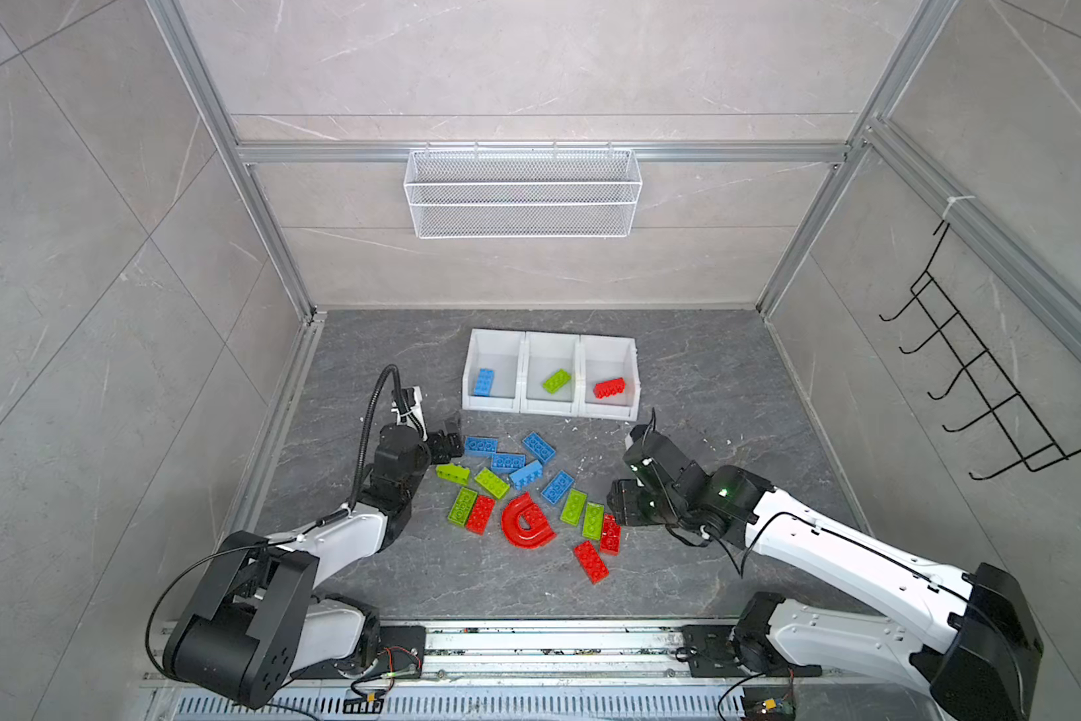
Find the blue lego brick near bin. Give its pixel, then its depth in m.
(484, 382), 1.069 m
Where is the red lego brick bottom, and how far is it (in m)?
(596, 570), 0.812 m
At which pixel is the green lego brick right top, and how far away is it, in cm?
(555, 382), 107.8 cm
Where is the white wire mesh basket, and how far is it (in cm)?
(554, 186), 92.5 cm
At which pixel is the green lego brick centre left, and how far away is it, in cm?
(487, 478), 92.3 cm
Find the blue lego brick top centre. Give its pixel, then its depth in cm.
(543, 450), 95.8 cm
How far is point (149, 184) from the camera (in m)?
0.74
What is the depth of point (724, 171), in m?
0.99
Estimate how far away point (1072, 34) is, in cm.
59.2
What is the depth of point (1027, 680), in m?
0.42
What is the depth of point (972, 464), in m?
0.72
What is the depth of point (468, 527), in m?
0.87
